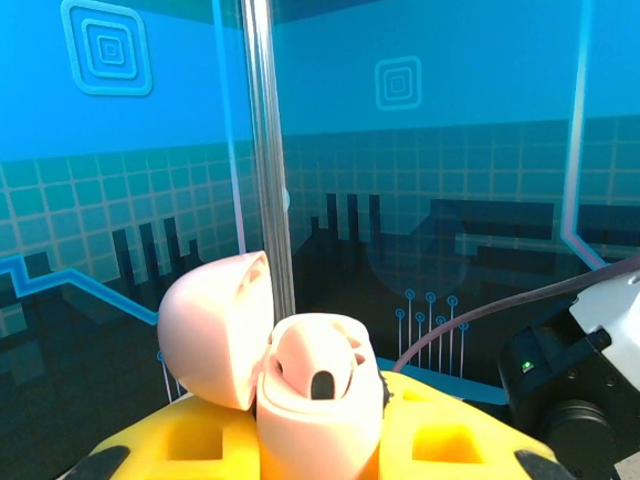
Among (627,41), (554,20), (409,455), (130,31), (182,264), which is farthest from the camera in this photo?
(182,264)

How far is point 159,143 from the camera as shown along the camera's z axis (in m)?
0.640

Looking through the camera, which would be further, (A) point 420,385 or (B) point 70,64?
(B) point 70,64

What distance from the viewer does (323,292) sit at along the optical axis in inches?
33.29

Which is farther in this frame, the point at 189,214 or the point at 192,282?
the point at 189,214

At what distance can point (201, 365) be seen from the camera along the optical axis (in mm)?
66

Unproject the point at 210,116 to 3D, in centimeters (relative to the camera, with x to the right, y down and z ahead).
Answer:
(-18.3, -20.5, 71.5)

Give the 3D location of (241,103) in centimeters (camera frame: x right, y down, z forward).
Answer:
(-14.1, -24.5, 77.1)

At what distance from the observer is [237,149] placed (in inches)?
30.33

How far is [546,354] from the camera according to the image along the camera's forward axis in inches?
9.51

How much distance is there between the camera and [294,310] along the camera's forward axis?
2.917 ft

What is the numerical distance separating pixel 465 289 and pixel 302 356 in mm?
659

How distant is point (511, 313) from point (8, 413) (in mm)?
682

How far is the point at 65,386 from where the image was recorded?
549mm

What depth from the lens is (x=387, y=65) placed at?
0.668 meters

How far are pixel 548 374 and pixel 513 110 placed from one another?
45.9 cm

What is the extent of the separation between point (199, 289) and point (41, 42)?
58.1 centimetres

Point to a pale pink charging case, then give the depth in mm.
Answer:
[315, 432], 63 mm
